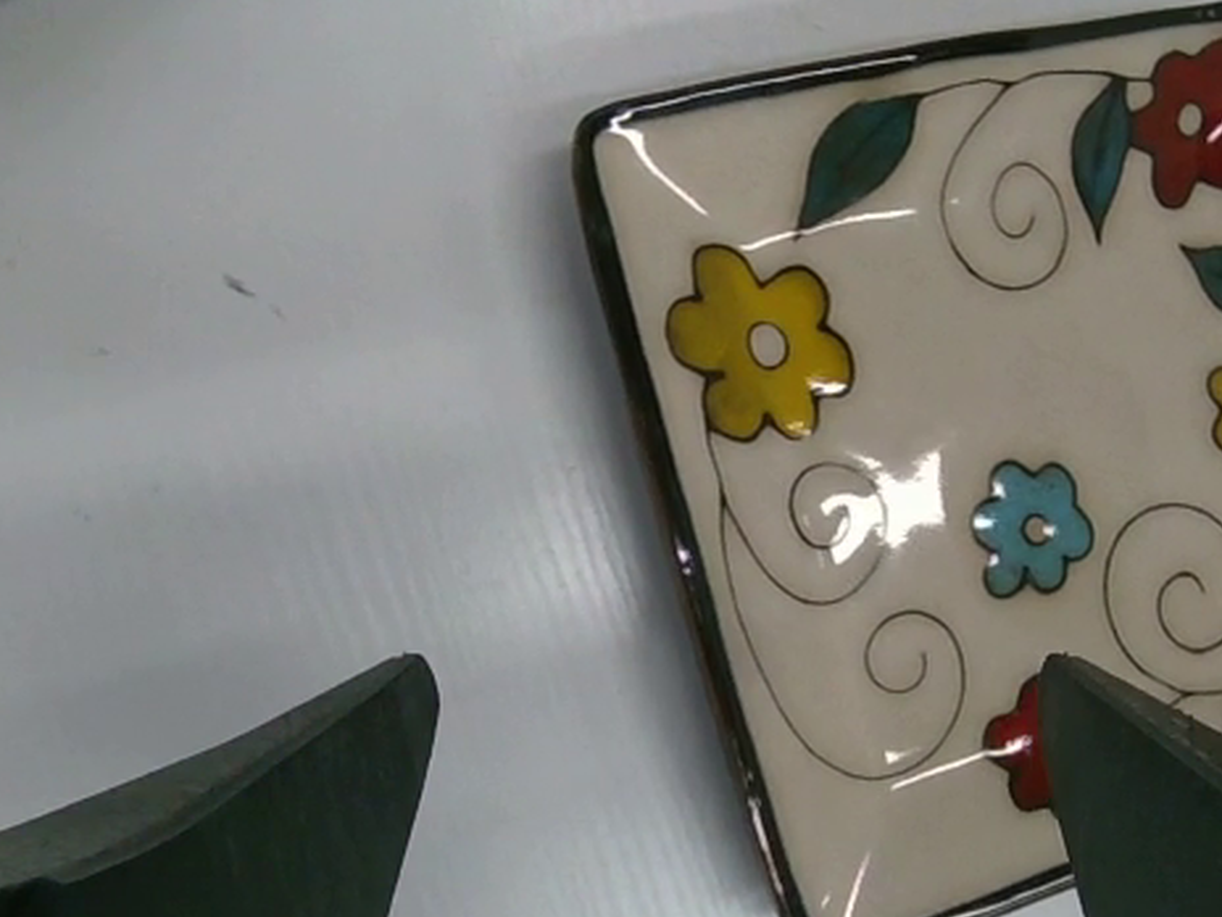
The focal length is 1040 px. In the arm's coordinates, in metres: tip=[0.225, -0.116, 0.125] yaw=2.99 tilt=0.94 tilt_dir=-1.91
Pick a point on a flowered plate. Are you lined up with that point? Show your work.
Flowered plate: at (996, 335)
Spot straight below the gripper: (626, 643)
Gap right in the picture: about 0.094 m
Gap up in the picture: about 0.079 m
Picture right, in the arm's axes = (cos(yaw), sin(yaw)) = (cos(2.99), sin(2.99)) = (-0.989, 0.151)
Picture up, in the arm's axes = (-sin(yaw), cos(yaw)) = (-0.151, -0.989)
Move = gap right * picture right + gap up * picture up = 0.094 * (-0.989, 0.151) + 0.079 * (-0.151, -0.989) = (-0.105, -0.064) m
New position = tip + move = (0.225, -0.116) + (-0.105, -0.064) = (0.120, -0.180) m
Distance to move = sqrt((-0.105)^2 + (-0.064)^2) = 0.123 m
Lined up (within 0.02 m)? 0.123 >= 0.02, so no
